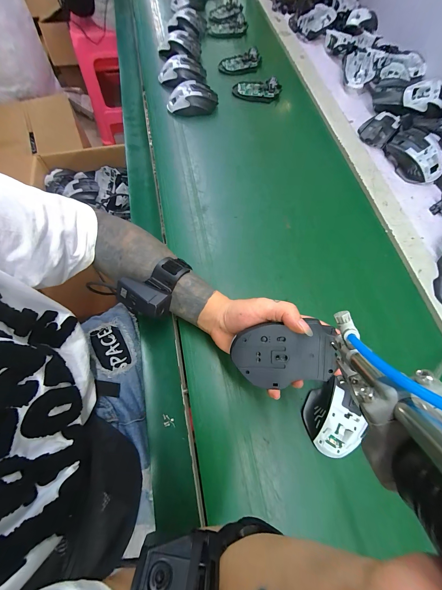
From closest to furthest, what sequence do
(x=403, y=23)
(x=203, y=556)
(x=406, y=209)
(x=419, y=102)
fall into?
1. (x=203, y=556)
2. (x=406, y=209)
3. (x=419, y=102)
4. (x=403, y=23)

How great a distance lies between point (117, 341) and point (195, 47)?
30.71 inches

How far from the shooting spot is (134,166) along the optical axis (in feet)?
1.53

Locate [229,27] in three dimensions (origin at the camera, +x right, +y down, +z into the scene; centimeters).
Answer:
(2.3, -78.2, 68.8)

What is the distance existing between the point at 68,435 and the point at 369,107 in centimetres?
87.6

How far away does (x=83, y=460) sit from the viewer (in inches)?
11.10

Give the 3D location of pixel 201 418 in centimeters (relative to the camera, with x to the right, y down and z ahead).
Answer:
(-2.7, 16.7, 30.7)

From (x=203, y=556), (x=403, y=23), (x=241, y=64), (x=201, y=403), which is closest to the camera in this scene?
(x=203, y=556)

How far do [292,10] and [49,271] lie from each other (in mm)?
1048

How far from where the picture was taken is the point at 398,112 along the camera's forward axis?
20.14 inches

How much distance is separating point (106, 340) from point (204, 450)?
281mm

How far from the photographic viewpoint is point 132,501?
33.6 centimetres

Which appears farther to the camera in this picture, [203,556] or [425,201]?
[425,201]

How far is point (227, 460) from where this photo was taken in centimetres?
28.1

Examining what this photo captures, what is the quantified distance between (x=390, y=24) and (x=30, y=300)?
4.042ft

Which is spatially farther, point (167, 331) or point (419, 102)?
point (419, 102)

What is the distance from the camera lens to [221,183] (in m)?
0.47

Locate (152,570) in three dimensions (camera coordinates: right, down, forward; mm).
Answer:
(-32, 130, 106)

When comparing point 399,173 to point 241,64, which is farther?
point 241,64

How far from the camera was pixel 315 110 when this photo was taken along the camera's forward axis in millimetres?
555

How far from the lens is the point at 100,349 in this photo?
441 mm

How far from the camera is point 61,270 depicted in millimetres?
301

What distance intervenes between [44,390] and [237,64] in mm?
845
